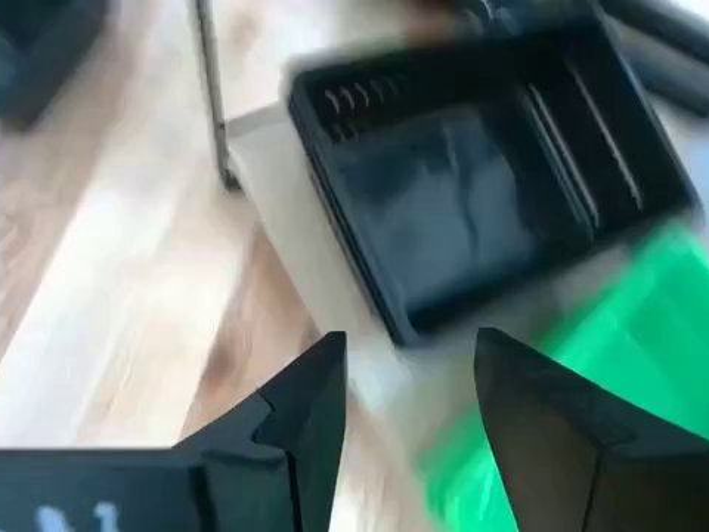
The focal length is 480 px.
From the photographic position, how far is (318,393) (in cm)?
7.3

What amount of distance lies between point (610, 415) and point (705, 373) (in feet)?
0.711

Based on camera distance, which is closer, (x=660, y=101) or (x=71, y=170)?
(x=71, y=170)

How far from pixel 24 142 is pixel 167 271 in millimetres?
99

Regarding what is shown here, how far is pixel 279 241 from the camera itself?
23.6cm

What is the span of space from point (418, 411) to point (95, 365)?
15.8 cm

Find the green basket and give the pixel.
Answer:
[597,370]

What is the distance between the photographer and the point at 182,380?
0.794 feet

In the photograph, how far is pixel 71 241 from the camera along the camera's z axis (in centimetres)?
24.4

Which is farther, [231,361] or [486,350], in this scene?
[231,361]

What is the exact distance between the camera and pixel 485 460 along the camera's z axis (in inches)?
7.12

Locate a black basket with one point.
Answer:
(479, 178)

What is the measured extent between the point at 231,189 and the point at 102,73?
3.80 inches

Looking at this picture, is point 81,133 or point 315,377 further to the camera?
point 81,133

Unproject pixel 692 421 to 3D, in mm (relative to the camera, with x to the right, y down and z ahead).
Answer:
(175, 81, 243)

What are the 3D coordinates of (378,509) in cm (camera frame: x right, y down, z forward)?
(1.3, 12.8, 25.1)

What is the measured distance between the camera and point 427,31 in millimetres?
336

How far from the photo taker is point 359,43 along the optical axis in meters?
0.319

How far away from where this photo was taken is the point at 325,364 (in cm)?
8.4
